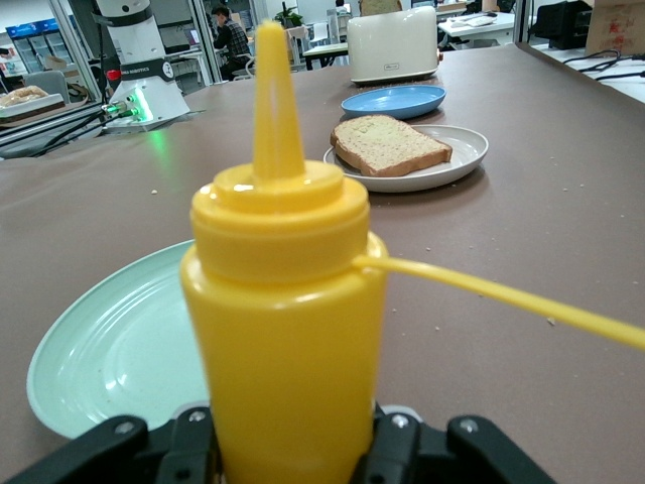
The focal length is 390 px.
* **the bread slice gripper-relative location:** right by 8.2 cm, up by 14.3 cm, forward by 34.0 cm
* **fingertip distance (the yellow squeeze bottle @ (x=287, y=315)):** 9.9 cm
